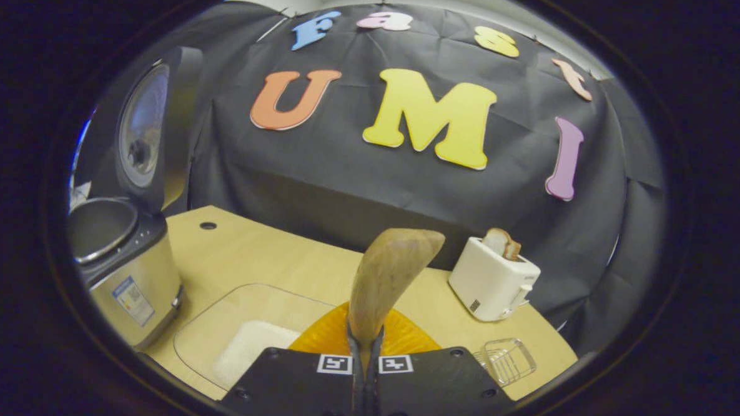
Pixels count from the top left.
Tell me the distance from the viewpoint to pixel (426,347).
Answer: 76 millimeters
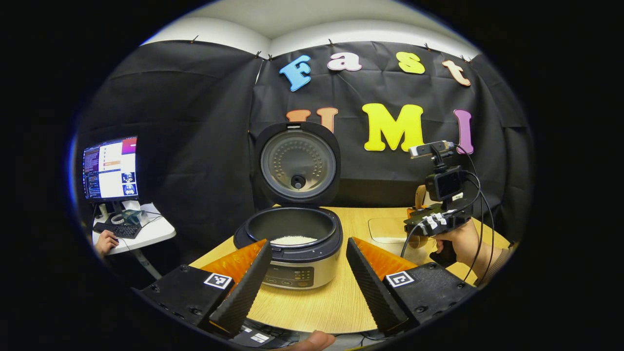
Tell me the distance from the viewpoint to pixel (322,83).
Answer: 773 millimeters
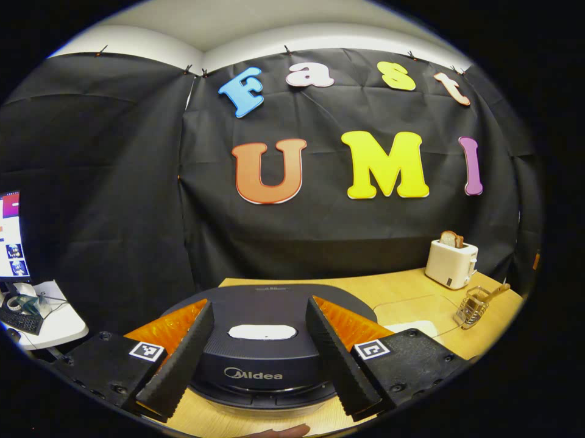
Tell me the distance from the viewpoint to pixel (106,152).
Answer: 426 millimeters
